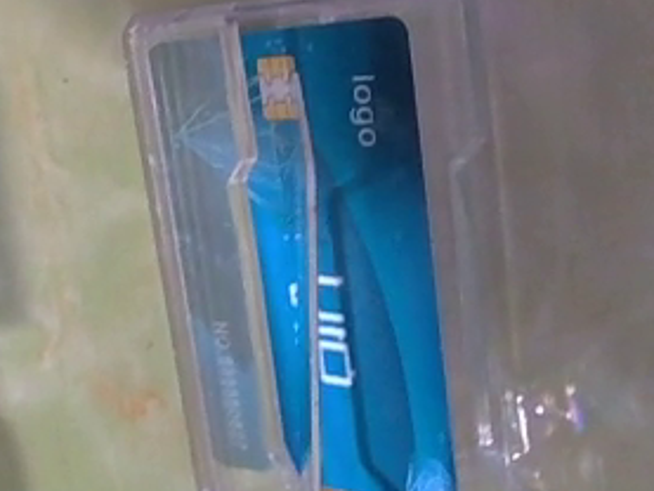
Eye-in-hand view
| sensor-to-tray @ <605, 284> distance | 205 mm |
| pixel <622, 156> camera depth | 199 mm |
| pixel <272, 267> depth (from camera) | 159 mm |
